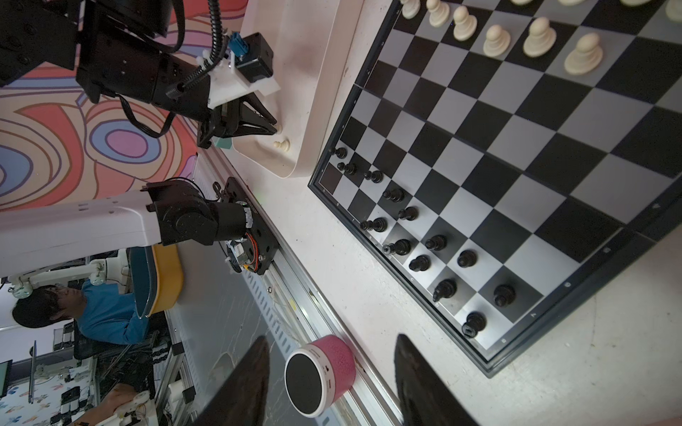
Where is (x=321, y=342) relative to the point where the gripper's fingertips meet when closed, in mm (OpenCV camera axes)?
(-8, 92, 184)

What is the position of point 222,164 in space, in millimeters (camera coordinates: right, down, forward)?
(-237, -99, 525)

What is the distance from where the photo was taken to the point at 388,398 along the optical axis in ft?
0.827

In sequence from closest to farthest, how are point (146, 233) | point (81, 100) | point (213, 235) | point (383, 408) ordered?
point (383, 408), point (146, 233), point (213, 235), point (81, 100)

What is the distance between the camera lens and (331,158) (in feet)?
0.935

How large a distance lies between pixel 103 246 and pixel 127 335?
67.40 inches

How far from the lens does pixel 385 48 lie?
0.238 meters

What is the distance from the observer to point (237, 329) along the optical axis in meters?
0.458

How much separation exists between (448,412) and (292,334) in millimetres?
331

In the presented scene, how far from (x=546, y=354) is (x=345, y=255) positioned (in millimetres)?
190

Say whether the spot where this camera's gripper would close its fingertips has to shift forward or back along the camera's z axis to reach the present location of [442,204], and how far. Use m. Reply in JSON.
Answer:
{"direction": "forward", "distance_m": 0.105}

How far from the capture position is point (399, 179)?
0.225 metres

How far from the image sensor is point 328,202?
0.934 feet

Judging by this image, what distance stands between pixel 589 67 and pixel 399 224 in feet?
0.504

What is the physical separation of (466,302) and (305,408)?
0.628 feet

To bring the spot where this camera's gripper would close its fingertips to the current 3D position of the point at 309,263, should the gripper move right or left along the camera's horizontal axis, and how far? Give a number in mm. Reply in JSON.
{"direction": "left", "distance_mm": 29}

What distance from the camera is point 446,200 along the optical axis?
19.7 cm

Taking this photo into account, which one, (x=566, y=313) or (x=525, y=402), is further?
(x=525, y=402)

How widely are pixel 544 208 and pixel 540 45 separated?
0.325ft

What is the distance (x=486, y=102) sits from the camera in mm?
179

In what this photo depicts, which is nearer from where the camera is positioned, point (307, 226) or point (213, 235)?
point (307, 226)

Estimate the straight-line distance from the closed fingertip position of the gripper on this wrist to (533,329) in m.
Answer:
0.152

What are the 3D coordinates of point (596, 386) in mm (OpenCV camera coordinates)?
(173, 105, 154)

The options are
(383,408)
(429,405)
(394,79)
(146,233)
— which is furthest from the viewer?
(146,233)

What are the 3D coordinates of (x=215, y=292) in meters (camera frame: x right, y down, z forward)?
(-0.254, 0.166, 0.528)

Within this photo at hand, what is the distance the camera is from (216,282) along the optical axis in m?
0.527
